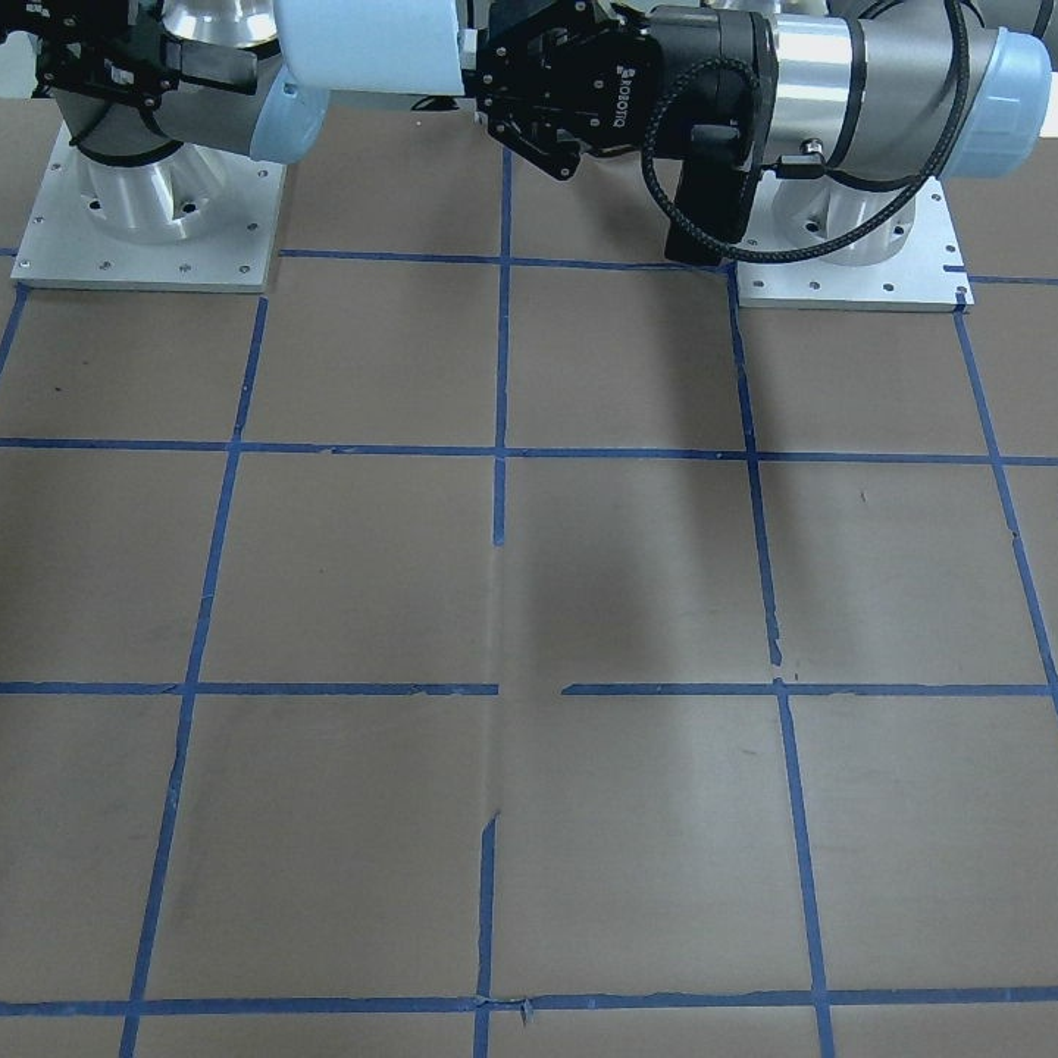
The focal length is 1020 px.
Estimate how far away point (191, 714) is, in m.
0.83
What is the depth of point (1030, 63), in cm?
52.6
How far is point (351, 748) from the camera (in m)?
0.82
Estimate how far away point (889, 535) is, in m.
0.94
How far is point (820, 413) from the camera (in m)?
1.01
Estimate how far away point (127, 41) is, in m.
0.50
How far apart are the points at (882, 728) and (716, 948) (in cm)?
22.9
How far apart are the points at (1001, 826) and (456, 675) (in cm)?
45.7
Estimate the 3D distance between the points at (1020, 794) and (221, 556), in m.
0.71
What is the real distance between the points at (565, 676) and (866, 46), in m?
0.53
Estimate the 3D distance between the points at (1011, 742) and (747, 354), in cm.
44.8
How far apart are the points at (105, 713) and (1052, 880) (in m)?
0.77
